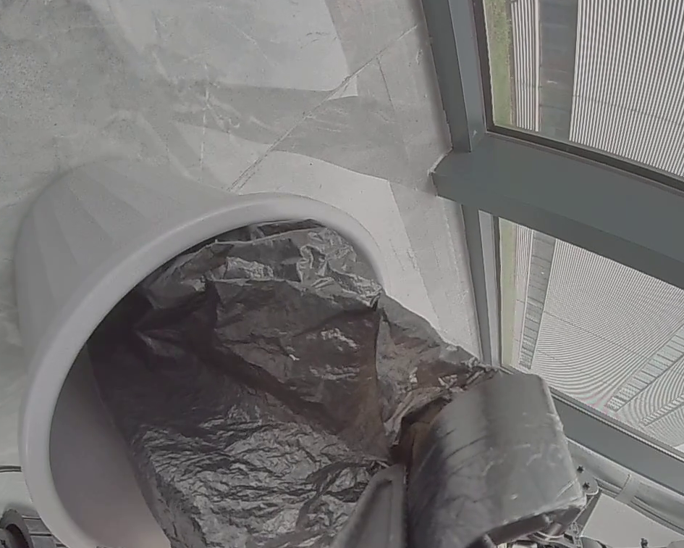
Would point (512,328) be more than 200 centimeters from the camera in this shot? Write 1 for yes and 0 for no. 0
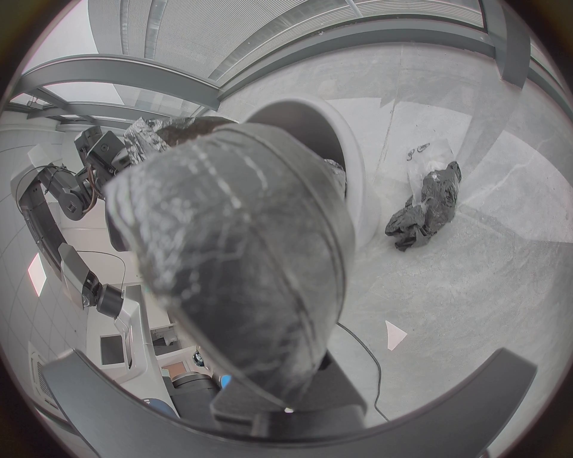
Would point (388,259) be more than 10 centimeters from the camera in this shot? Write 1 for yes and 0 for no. 1
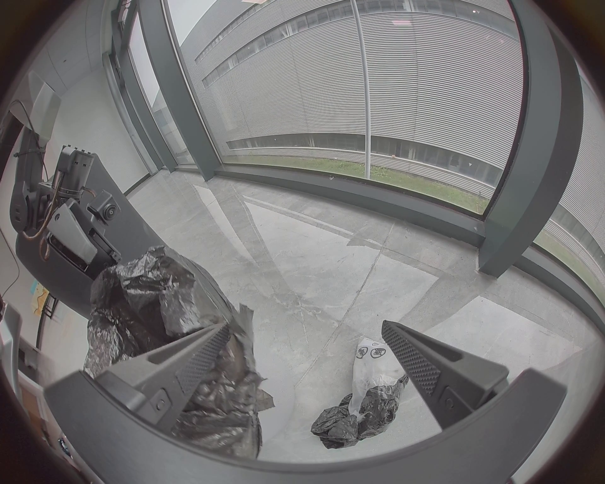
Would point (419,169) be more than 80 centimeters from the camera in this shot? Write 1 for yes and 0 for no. 0
